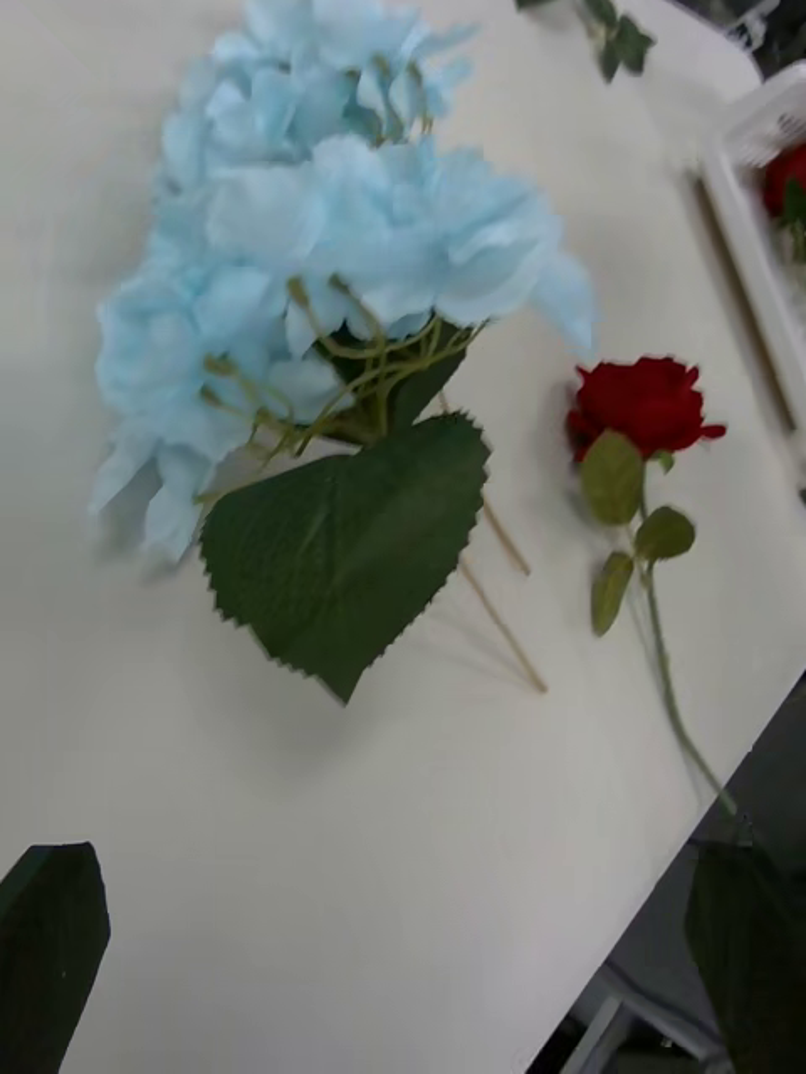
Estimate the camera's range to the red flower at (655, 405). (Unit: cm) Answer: 38.0 centimeters
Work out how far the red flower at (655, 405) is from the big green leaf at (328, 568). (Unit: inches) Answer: 10.9 inches
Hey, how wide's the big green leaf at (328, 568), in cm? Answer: 5.8 centimeters
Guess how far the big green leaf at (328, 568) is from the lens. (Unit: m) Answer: 0.178 meters
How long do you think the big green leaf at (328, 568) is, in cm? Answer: 8.3 centimeters
